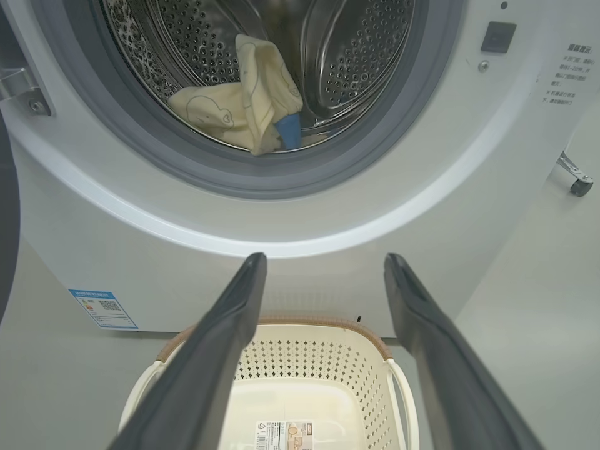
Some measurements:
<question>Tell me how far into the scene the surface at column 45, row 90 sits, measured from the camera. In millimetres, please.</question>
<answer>275 millimetres</answer>
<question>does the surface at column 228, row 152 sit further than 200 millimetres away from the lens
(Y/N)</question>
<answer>Y</answer>
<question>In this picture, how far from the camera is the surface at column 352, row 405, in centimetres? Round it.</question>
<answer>46 centimetres</answer>
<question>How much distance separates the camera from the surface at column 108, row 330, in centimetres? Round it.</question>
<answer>57 centimetres</answer>
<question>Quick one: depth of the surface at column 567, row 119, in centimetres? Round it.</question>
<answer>24 centimetres</answer>
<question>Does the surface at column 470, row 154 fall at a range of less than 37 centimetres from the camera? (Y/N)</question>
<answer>Y</answer>
